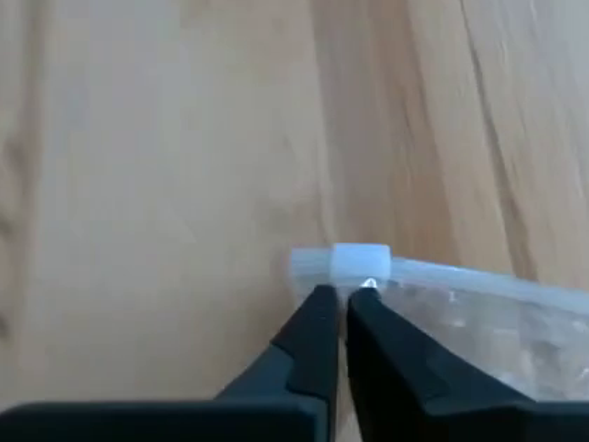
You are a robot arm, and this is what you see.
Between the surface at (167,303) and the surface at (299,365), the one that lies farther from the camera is the surface at (167,303).
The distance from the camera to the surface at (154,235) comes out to 12.2 cm.
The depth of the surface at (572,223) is 11.6 cm.
